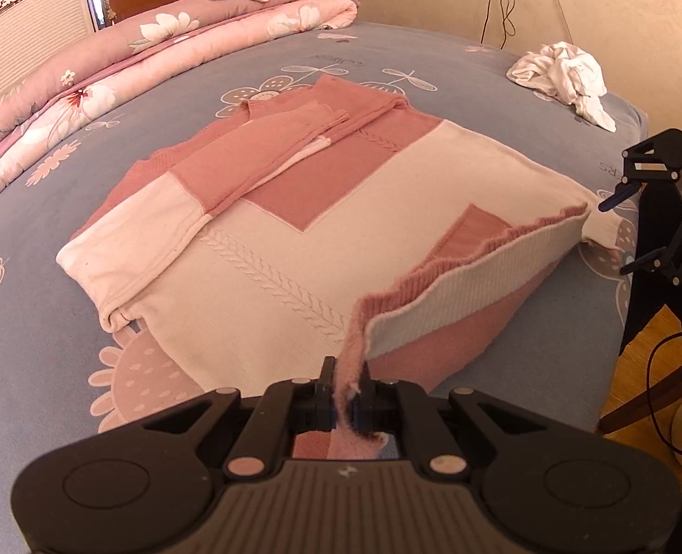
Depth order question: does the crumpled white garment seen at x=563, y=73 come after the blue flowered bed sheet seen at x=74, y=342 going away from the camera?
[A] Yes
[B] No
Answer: A
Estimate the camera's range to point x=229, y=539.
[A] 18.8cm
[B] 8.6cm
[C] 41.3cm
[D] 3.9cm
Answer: D
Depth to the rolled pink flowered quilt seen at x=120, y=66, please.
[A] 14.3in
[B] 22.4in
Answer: B
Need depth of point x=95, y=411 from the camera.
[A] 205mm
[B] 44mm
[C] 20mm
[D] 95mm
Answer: A
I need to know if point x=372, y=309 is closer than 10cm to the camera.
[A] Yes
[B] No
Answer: B
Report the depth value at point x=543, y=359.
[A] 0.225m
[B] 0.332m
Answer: A
